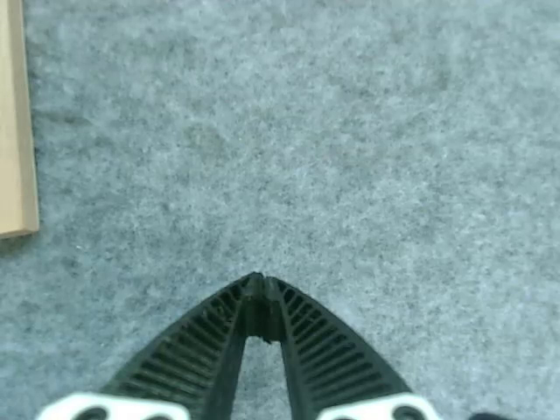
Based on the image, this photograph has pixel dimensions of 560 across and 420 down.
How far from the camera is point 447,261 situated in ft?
0.45

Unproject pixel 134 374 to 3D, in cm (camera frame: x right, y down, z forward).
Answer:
(-3.4, 3.5, 8.5)

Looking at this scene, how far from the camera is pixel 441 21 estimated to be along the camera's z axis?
0.487ft

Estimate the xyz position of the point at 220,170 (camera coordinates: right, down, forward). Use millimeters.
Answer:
(-25, -14, 140)

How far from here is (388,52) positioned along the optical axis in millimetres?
147

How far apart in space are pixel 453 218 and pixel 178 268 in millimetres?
96

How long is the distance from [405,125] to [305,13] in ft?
0.19

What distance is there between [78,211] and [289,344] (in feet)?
0.30

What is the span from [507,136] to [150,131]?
12.8 cm

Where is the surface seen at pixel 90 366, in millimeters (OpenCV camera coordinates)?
(-66, 51, 130)

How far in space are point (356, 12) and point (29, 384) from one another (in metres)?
0.17

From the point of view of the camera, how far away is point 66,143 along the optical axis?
5.60 inches

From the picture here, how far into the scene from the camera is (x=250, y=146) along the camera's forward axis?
14.1 cm

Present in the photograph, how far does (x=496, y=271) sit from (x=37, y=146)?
168 millimetres

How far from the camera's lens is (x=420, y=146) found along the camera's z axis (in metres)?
0.14

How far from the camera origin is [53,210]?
138 millimetres

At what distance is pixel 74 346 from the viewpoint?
0.431 ft

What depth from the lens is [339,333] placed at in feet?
0.32
